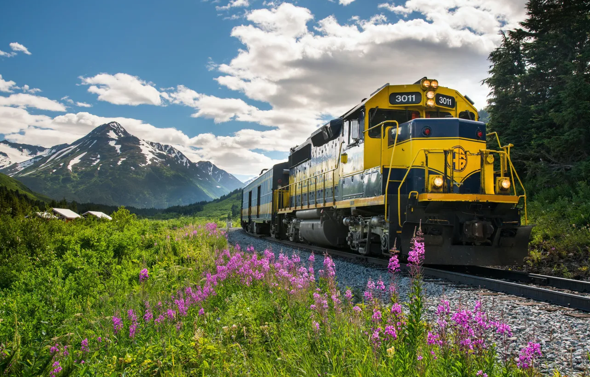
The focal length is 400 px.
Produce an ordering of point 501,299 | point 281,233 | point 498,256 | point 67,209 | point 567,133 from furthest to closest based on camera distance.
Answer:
1. point 67,209
2. point 281,233
3. point 567,133
4. point 498,256
5. point 501,299

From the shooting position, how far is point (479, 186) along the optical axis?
344 inches

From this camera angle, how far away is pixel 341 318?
3.72 m

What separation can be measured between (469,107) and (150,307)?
8444 mm

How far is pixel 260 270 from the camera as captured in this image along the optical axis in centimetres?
673

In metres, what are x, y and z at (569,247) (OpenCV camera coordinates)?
(6.80, 1.45, 10.01)

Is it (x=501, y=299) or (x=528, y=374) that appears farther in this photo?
(x=501, y=299)

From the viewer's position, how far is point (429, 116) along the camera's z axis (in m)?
9.32

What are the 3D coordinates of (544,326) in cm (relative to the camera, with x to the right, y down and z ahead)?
(260, 144, 421)

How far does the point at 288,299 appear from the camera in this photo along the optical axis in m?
4.65

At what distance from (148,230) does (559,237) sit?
50.0ft

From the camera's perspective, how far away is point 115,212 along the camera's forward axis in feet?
60.8

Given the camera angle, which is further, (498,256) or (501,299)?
(498,256)

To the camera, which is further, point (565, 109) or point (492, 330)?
point (565, 109)

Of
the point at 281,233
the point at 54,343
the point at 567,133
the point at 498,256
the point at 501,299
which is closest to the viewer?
the point at 54,343

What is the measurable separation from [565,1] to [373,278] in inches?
687

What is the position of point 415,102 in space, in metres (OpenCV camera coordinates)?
(2.75, -1.97, 9.18)

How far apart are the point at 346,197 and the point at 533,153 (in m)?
9.74

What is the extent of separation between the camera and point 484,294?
5754 mm

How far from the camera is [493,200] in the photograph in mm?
7933

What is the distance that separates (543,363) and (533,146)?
15218mm

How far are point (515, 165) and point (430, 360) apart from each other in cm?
1718

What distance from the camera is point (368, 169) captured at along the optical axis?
933cm
